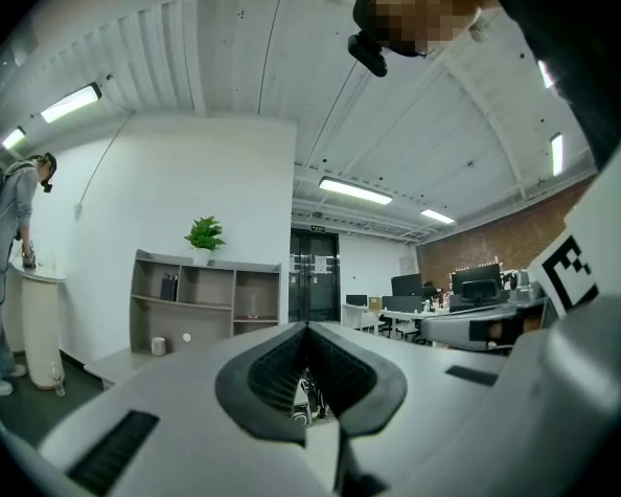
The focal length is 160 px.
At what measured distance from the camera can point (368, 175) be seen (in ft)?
7.473

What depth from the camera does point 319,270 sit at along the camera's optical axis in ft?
13.212

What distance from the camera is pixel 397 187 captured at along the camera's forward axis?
8.319 ft

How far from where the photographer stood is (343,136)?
162.0cm

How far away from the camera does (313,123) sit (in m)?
1.465

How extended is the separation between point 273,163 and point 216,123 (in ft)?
2.364

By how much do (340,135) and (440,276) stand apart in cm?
486.1

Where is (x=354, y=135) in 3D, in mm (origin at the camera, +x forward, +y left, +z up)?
(1596, -536, 1346)

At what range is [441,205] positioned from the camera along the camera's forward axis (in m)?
2.949

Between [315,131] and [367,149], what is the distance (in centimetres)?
72.2

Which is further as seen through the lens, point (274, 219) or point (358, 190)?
point (358, 190)

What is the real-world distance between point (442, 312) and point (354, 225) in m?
2.980

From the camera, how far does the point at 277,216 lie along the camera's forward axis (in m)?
1.083

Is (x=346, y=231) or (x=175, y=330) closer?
(x=175, y=330)

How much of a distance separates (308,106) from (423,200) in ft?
9.551

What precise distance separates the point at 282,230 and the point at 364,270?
3.640 meters

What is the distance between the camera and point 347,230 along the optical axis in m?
4.062

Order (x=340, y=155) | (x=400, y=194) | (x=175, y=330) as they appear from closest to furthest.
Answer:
(x=175, y=330)
(x=340, y=155)
(x=400, y=194)

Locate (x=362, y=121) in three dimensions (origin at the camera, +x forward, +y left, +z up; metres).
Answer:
(1.405, -0.577, 1.393)

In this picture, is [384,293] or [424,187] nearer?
[424,187]

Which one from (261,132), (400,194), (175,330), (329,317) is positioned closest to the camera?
(175,330)

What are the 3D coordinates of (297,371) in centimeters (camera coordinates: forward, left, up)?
(9.5, 0.9, -8.8)

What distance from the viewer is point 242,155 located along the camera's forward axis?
1.092 metres
